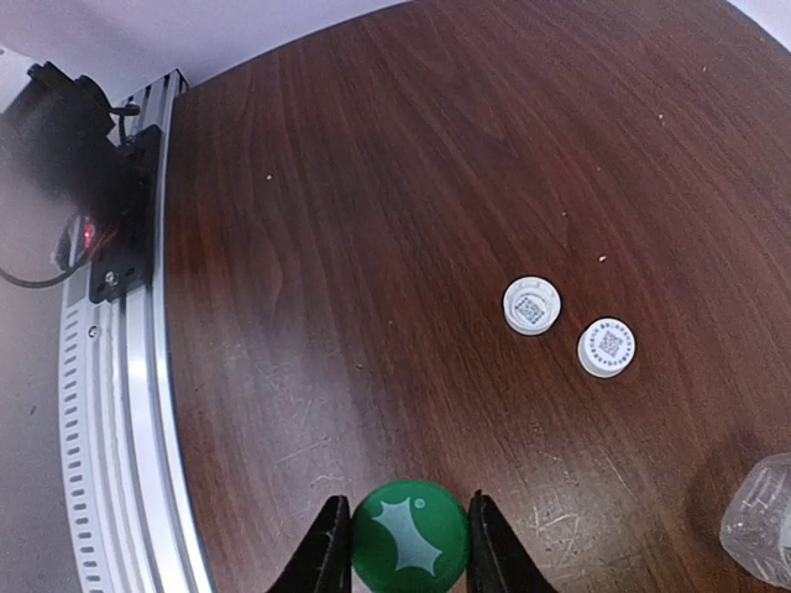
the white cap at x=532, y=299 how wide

In reality, the white cap at x=532, y=299 is 31 mm wide.

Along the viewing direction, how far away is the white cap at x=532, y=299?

Seen from the camera, the white cap at x=532, y=299 lies at a depth of 222 mm.

